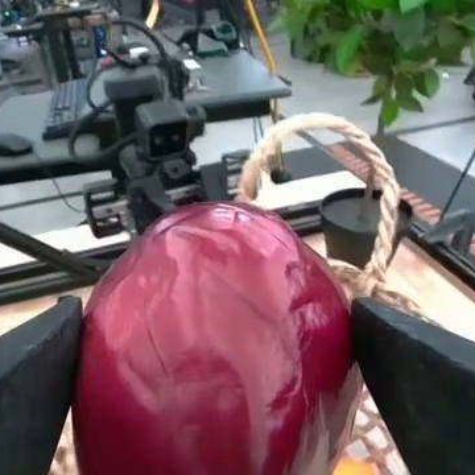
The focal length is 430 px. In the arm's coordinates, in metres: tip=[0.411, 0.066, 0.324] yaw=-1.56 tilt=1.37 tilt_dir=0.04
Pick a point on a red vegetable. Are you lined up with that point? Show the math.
Red vegetable: at (213, 329)
Spot straight below the gripper: (226, 313)
Error right in the picture ≈ -0.003 m
Error up in the picture ≈ -0.022 m
Picture right, in the arm's axes = (cos(yaw), sin(yaw)) = (cos(-1.56), sin(-1.56)) = (0.011, -1.000)
Picture up, in the arm's axes = (-sin(yaw), cos(yaw)) = (1.000, 0.011)
Move = error right × picture right + error up × picture up = -0.003 × (0.011, -1.000) + (-0.022) × (1.000, 0.011) = (-0.022, 0.003) m
Target = tip + move = (0.411, 0.066) + (-0.022, 0.003) = (0.389, 0.069) m
Length of the move = √((-0.022)² + 0.003²) = 0.022 m
Lined up (within 0.02 m)? 0.022 ≥ 0.02, so no
